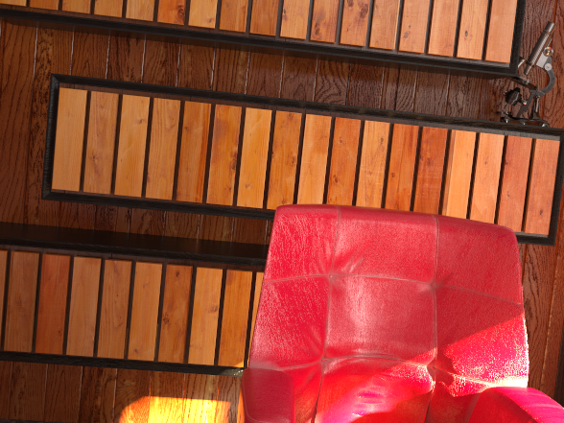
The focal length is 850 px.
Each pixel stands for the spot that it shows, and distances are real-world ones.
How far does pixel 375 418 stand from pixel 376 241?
1.42ft

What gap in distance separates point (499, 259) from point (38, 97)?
1.76 metres

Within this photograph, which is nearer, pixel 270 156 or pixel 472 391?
pixel 472 391

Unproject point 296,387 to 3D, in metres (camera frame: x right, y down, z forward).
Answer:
(0.03, 0.38, 1.85)

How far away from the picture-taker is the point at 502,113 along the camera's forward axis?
9.21ft

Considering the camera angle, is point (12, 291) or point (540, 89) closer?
point (12, 291)

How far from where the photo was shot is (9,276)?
107 inches

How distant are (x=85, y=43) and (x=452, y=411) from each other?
70.1 inches

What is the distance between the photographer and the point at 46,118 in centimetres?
295

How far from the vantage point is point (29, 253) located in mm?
2681

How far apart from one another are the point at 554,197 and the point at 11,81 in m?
1.86

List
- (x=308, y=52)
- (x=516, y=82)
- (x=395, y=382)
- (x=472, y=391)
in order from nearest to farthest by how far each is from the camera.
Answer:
(x=472, y=391) → (x=395, y=382) → (x=308, y=52) → (x=516, y=82)

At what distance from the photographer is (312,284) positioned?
1.90 metres

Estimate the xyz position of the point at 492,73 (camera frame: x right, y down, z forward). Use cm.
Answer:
(68, -45, 269)

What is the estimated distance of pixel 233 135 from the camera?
2.66 meters

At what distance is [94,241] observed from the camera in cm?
277

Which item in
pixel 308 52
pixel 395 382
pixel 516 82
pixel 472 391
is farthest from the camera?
pixel 516 82

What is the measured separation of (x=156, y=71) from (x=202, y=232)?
579 mm

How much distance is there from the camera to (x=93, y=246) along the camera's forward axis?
107 inches

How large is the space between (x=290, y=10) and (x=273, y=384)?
1.40 m

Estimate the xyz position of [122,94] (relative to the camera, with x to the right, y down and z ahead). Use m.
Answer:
(-0.49, -0.36, 2.66)

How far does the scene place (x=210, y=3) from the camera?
2.61 metres
